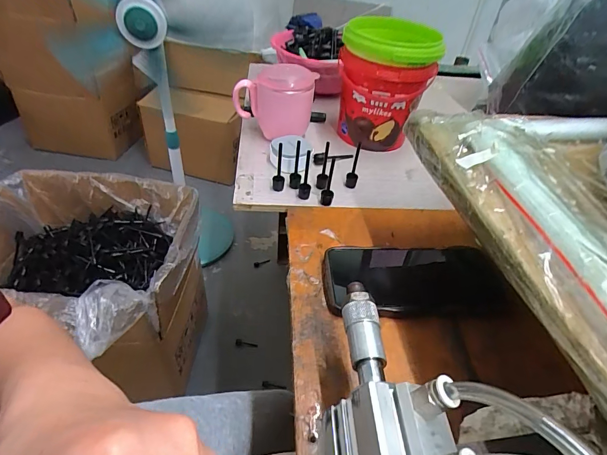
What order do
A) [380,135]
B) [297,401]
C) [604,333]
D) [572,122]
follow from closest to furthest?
[604,333], [297,401], [572,122], [380,135]

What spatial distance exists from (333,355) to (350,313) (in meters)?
0.069

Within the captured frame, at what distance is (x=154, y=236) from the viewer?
0.887 metres

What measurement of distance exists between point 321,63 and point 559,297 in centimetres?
55.1

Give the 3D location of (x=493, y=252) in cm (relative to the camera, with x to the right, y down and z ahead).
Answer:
(11.4, 1.5, 22.2)

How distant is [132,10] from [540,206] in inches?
37.05

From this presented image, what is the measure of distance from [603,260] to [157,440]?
208mm

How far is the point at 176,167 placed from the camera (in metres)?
1.190

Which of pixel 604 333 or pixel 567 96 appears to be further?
pixel 567 96

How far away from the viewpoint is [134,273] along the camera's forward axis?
2.748ft

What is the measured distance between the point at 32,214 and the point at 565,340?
1093 mm

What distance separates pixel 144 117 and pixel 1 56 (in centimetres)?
53.8

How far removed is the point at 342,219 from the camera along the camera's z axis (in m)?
0.428

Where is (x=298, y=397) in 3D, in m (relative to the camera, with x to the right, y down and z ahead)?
(-0.004, 0.125, 0.272)

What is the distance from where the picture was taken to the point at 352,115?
0.531 metres

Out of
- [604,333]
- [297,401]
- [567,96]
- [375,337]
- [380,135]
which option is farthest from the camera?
[380,135]

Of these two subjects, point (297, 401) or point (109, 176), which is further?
point (109, 176)

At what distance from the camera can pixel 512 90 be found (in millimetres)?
420

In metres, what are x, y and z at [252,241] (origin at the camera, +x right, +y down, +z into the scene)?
(-0.196, 0.052, 1.417)

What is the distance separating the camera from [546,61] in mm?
374

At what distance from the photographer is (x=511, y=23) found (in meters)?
0.622

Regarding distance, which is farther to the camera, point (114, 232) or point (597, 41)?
point (114, 232)

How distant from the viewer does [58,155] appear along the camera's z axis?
1.790 meters
